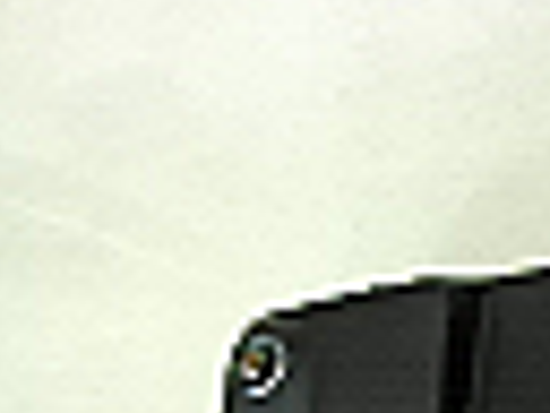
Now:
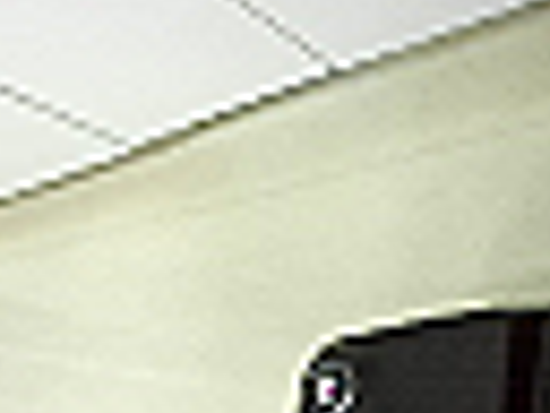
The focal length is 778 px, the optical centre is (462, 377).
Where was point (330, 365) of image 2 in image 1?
[260, 340]
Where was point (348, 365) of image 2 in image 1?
[278, 340]
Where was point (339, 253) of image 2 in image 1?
[273, 232]
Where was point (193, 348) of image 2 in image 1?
[117, 332]
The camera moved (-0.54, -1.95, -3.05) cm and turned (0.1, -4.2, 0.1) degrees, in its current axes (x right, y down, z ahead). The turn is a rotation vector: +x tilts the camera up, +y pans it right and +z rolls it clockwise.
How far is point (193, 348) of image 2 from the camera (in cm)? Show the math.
Match in image 1: (117, 332)
Lens distortion: small
Without the rotation = (117, 332) rotated by (-0.1, 4.2, -0.1) degrees = (183, 335)
Parallax in y = 335 − 348 = -13 px
Pixels from centre = 335 − 377 = -42 px
Depth = (focal length × move down − pixels from centre × move ahead) / parallax = (778 × (-1.95) − (-42) × (-3.05)) / (-13) = (-1517.1 − 128.1) / (-13) = -1645.2 / (-13) = 126.6 cm
